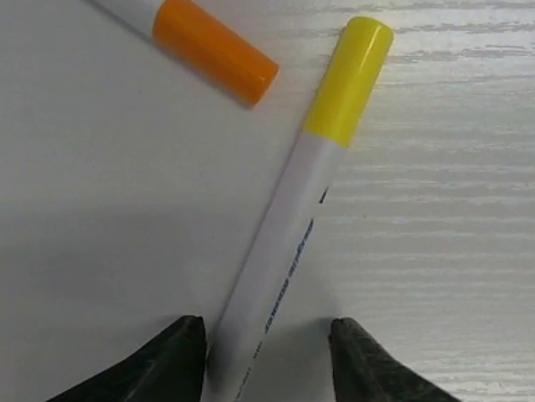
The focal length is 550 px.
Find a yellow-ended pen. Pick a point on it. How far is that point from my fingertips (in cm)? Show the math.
Where the fingertips would meet: at (265, 327), depth ~ 14.9 cm
Yellow-ended pen: at (364, 42), depth ~ 13.1 cm
Forward = object depth - fingertip depth = 13.1 - 14.9 = -1.8 cm
Right of the fingertips ~ 2.5 cm
Down from the fingertips ~ -7.0 cm
Distance = sqrt(forward**2 + right**2 + down**2) = sqrt((-1.8)**2 + 2.5**2 + (-7.0)**2) = 7.6 cm
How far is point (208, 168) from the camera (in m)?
0.141
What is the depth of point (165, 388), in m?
0.101
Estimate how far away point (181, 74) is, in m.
0.136
